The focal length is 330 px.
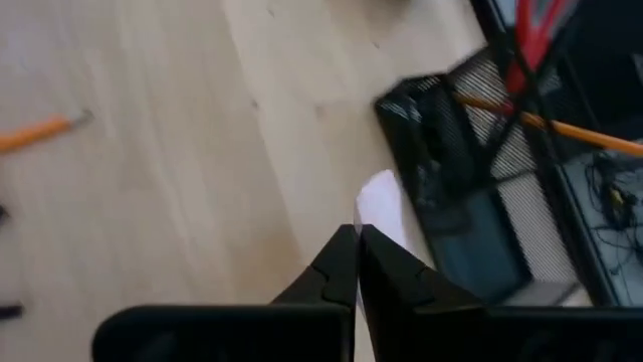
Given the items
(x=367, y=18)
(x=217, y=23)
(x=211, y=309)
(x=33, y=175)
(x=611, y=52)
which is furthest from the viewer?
(x=611, y=52)

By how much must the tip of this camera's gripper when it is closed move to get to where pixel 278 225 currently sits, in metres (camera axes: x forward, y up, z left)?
(0.109, -0.011, 0.039)

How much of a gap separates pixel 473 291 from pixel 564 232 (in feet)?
0.525

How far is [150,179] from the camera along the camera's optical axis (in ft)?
0.629

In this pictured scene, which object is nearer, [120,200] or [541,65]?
[120,200]

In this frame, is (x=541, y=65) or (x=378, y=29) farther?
(x=378, y=29)

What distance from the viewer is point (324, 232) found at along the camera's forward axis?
9.11 inches

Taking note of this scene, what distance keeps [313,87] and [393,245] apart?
0.197 meters

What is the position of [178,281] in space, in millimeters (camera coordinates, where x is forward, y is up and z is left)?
(186, -57, 82)

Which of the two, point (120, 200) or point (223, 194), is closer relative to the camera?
point (120, 200)

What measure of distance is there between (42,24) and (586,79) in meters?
1.832

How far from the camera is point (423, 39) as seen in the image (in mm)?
330

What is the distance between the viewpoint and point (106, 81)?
195 millimetres

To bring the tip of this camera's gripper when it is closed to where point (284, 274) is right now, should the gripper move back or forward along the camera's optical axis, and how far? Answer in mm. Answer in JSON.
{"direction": "forward", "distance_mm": 103}

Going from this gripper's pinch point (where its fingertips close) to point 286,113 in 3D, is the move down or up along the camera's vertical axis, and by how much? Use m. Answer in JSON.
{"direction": "up", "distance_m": 0.070}

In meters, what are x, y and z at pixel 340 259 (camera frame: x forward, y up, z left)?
(0.077, -0.018, -0.004)

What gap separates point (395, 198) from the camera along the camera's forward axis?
0.141 meters

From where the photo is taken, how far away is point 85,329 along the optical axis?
16.2cm

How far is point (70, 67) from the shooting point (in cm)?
18.8

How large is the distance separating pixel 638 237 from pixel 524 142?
2559 millimetres

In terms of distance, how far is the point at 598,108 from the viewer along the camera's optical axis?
4.512ft

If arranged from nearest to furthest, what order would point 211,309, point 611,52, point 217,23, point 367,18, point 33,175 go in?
point 211,309 → point 33,175 → point 217,23 → point 367,18 → point 611,52

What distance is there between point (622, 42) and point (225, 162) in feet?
8.167

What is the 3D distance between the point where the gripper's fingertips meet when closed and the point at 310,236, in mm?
120

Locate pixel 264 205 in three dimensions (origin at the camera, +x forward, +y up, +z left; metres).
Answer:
(0.218, -0.015, 0.038)

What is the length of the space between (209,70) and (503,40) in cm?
21.1

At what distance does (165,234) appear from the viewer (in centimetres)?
18.8
